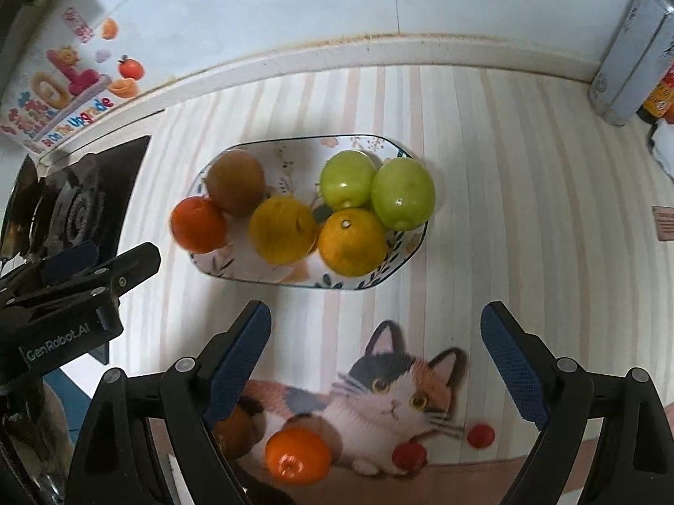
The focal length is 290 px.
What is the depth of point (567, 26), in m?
0.254
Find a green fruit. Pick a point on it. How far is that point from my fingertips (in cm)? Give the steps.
Where the fingertips would meet: at (377, 305), depth ≈ 12.9 cm
Green fruit: at (404, 195), depth ≈ 22.5 cm
Ahead = object depth - fingertip depth = 22.5 - 12.9 = 9.6 cm
Right of the fingertips ≈ 2.2 cm
Down from the fingertips ≈ -6.0 cm
Distance = √(ahead² + right² + down²) = √(9.6² + 2.2² + (-6.0)²) = 11.5 cm
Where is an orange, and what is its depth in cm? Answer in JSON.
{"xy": [296, 456], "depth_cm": 18.9}
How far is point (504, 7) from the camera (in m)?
0.257
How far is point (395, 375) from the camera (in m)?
0.246
